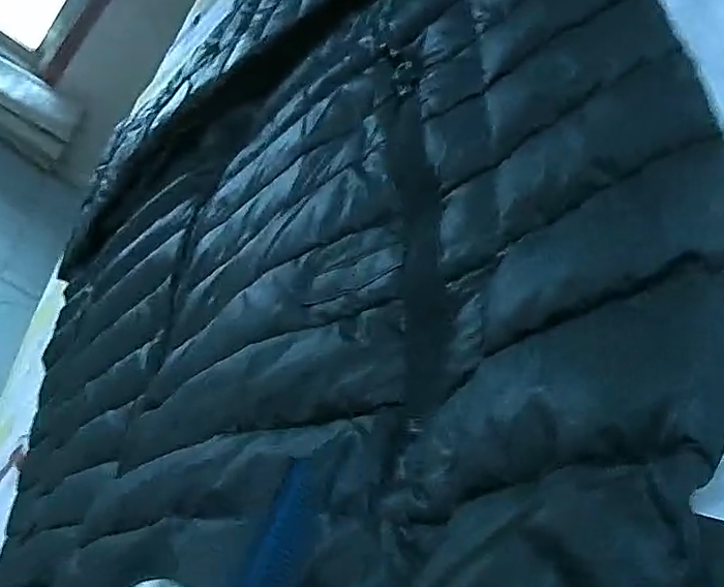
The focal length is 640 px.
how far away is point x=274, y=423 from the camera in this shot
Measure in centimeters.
17.8
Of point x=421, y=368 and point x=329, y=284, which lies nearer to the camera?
point x=421, y=368
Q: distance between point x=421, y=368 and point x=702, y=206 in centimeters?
7.3
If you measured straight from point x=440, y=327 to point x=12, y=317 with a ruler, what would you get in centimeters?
238.6
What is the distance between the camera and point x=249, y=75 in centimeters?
37.8
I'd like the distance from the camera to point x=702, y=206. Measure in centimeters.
11.3
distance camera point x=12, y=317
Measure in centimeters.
212.4
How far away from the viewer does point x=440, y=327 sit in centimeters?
15.1
